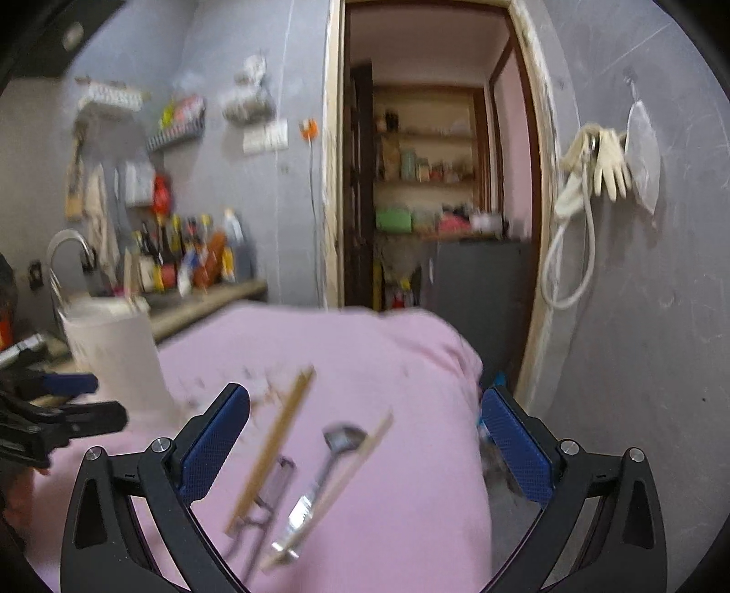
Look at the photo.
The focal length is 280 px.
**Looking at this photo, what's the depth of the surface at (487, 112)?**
about 158 centimeters

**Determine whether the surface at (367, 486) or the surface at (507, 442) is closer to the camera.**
the surface at (507, 442)

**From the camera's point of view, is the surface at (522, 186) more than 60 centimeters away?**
yes

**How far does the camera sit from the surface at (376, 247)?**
about 210 centimeters

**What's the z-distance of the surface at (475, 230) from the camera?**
about 140 centimeters

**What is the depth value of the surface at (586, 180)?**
about 51 centimeters

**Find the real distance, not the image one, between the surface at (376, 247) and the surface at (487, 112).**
about 140 centimeters

